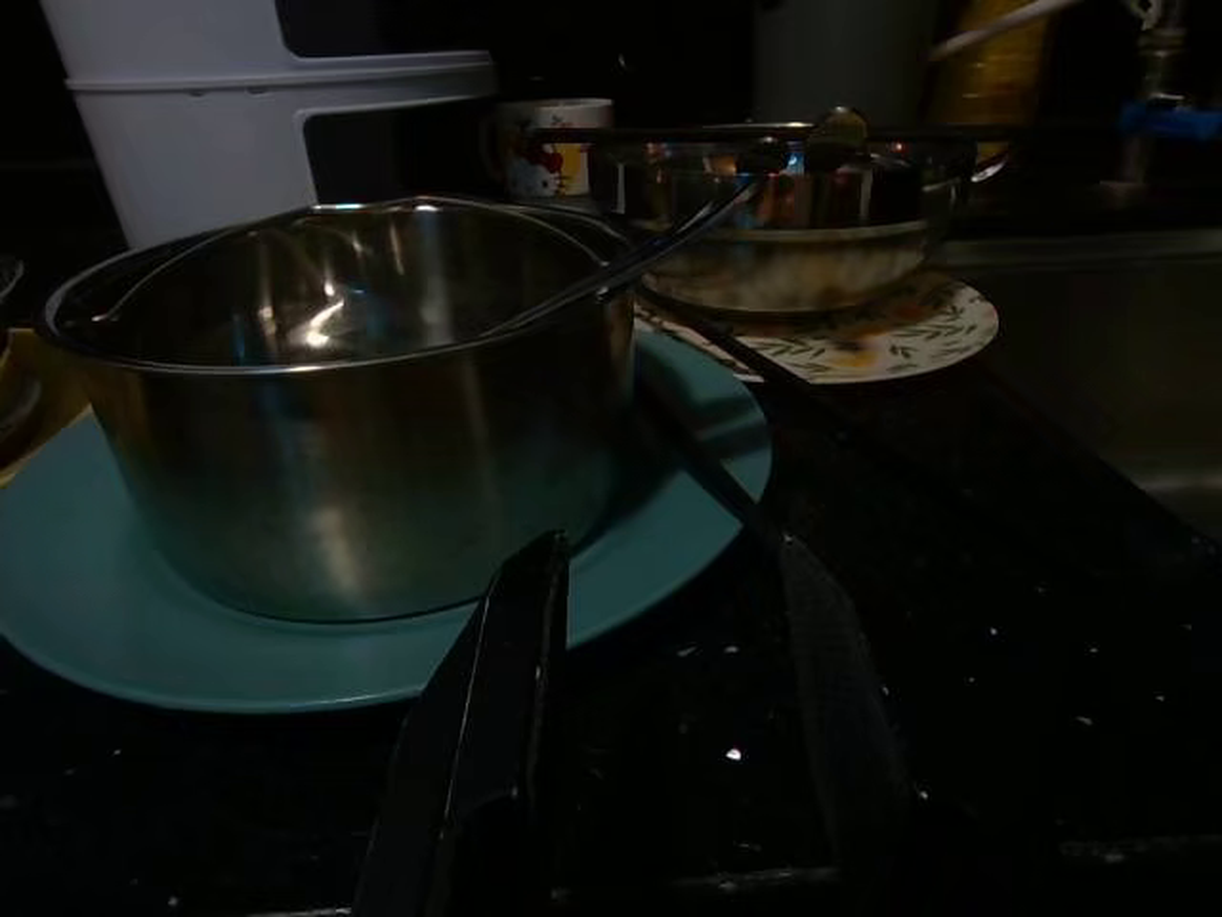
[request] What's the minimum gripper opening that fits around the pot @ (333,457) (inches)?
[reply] ~4.7 in
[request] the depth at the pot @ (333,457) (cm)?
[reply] ~16.0 cm
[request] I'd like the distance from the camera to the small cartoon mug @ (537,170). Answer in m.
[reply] ~0.537 m
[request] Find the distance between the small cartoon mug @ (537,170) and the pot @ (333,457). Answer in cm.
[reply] ~42.2 cm
